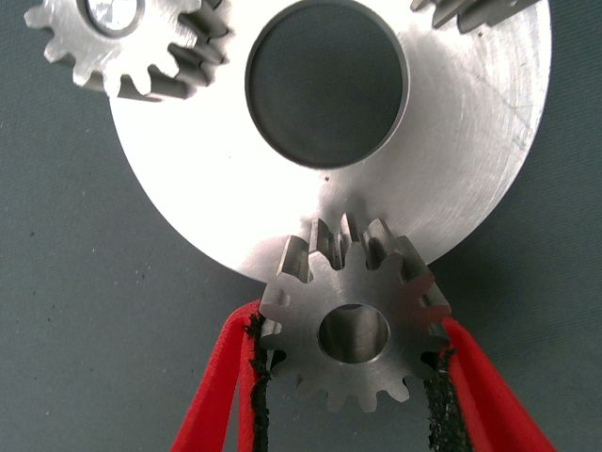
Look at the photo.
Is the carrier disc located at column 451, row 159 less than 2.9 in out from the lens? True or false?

False.

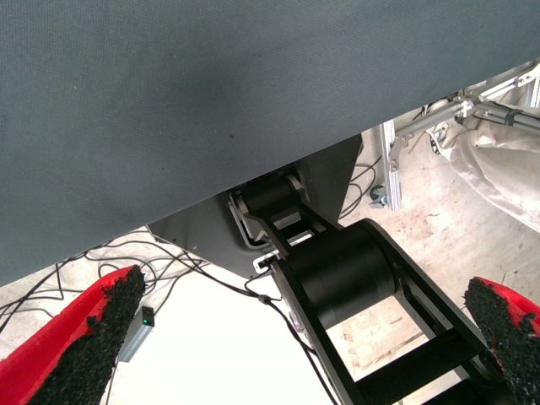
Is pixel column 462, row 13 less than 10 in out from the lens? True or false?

True.

